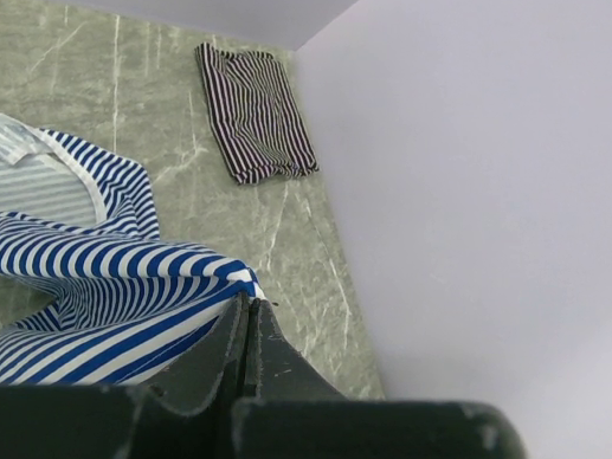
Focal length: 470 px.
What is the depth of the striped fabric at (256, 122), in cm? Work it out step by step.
Real span: about 20.5 cm
Endpoints: (231, 52), (274, 173)
Apparent span = sqrt((274 - 231)^2 + (173 - 52)^2) = 128 px
Distance = focal length * real span / apparent span = 470 * 20.5 / 128 = 75.3 cm
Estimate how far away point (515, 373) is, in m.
0.665
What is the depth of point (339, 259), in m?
0.808
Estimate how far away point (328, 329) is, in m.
0.753
